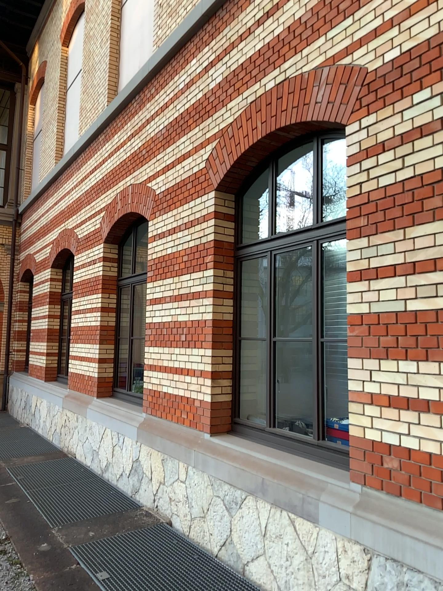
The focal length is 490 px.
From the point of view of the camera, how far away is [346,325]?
3.19 m

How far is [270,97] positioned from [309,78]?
0.49 metres

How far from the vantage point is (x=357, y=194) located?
10.5ft

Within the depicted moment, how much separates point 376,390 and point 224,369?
6.39 ft

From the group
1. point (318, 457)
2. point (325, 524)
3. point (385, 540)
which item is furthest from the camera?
point (318, 457)

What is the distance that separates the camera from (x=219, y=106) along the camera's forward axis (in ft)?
15.8

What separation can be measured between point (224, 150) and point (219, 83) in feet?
2.41

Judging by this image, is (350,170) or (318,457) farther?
(318,457)

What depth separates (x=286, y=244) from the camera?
4234 millimetres

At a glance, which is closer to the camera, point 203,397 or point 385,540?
point 385,540

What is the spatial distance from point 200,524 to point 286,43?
13.7ft

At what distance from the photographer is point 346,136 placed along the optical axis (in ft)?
11.2

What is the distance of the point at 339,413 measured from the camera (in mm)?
3814

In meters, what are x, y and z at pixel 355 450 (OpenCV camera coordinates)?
(0.85, 1.02, 3.09)

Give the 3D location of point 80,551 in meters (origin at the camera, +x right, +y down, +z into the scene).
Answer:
(-1.18, 2.21, 4.11)

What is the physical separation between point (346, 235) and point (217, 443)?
2.23 metres

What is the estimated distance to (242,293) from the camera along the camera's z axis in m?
4.93

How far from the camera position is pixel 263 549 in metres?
3.57

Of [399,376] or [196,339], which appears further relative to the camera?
[196,339]

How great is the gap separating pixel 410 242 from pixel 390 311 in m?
0.42

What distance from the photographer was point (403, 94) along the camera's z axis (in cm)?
295

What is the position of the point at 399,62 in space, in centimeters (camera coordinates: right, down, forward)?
(109, -139, 299)

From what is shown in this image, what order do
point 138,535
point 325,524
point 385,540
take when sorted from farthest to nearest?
point 138,535, point 325,524, point 385,540
